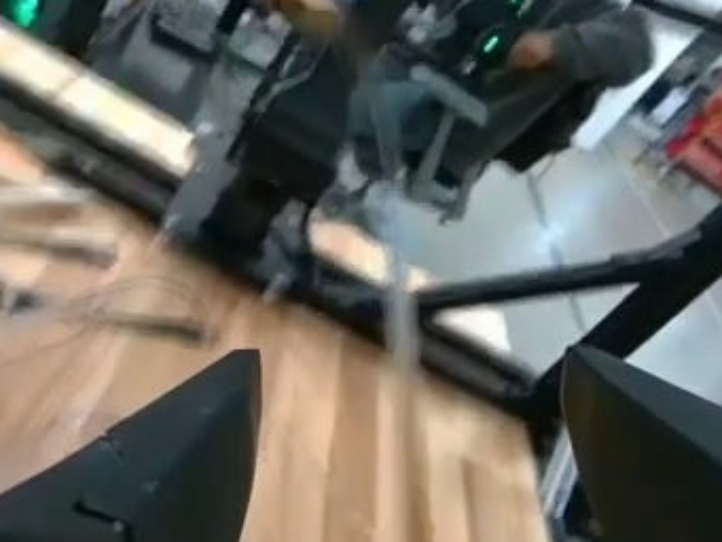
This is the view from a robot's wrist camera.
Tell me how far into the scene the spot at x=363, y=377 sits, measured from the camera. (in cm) 62.8 centimeters
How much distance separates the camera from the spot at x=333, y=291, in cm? 65.9 centimeters
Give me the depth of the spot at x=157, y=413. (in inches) 3.2 inches
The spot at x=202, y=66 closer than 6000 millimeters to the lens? yes
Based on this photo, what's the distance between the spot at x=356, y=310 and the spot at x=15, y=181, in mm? 316 millimeters
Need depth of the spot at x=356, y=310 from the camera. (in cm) 66.0 centimeters
